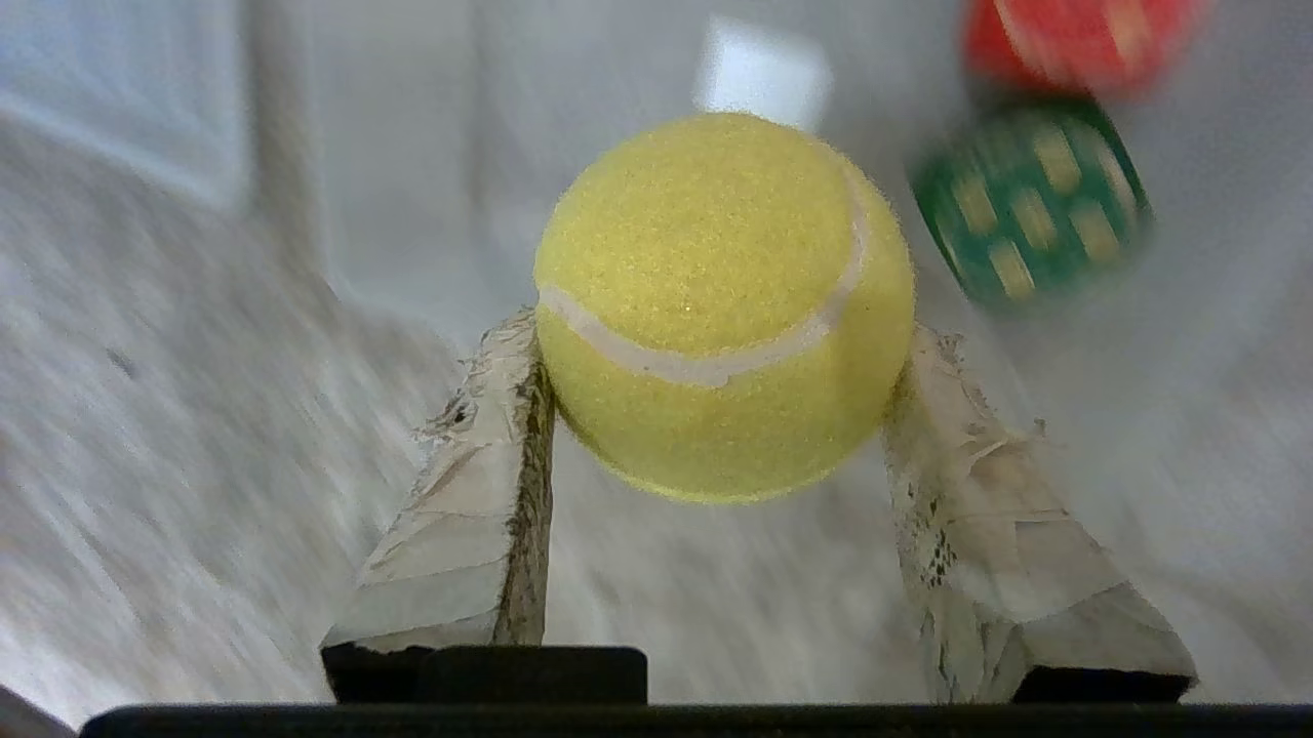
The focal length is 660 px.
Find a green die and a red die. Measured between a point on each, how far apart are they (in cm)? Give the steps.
Green die: at (1032, 203), depth ≈ 18.3 cm
Red die: at (1060, 44), depth ≈ 16.8 cm
Difference in the image plane ≈ 3.7 cm
Depth difference = 18.3 − 16.8 = 1.5 cm
Total distance = √(difference in the image plane² + depth difference²) = √(3.7² + 1.5²) = 4.0 cm
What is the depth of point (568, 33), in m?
0.264
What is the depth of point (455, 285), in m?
0.334
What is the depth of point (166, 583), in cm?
58.9
